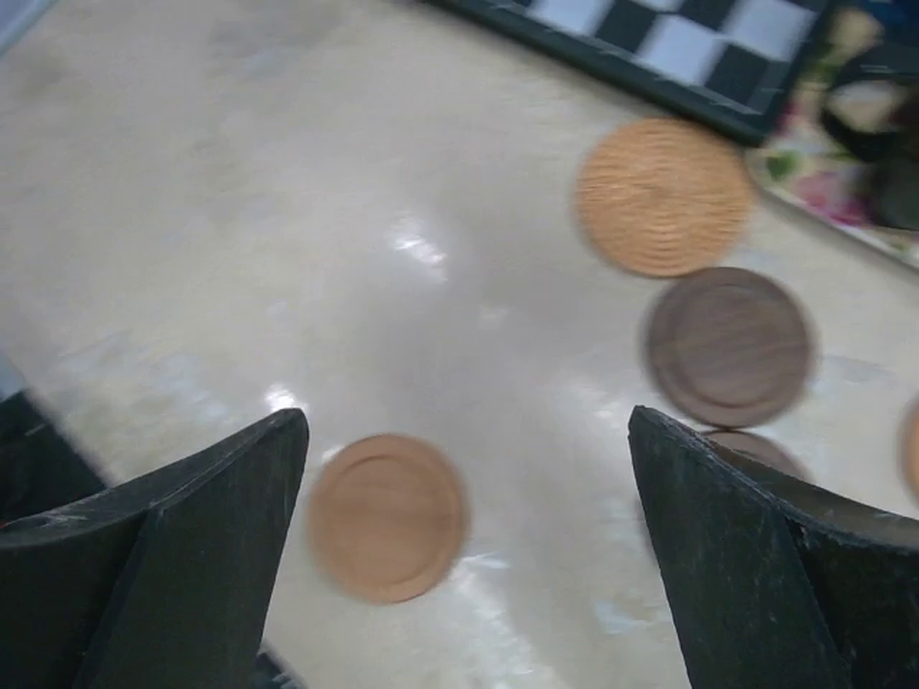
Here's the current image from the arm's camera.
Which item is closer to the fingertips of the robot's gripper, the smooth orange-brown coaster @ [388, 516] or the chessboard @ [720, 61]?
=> the smooth orange-brown coaster
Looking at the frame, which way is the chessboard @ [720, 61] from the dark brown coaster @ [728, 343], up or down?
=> up
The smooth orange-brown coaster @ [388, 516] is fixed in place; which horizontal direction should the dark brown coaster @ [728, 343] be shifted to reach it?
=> left
